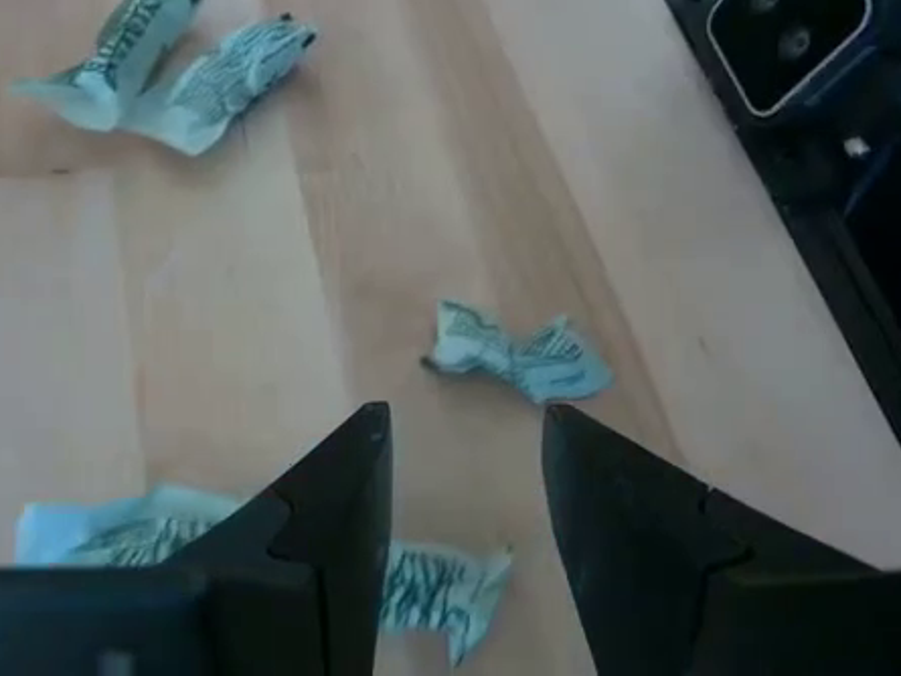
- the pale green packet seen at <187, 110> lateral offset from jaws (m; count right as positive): -0.069
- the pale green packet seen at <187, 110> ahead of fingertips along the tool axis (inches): 3.2
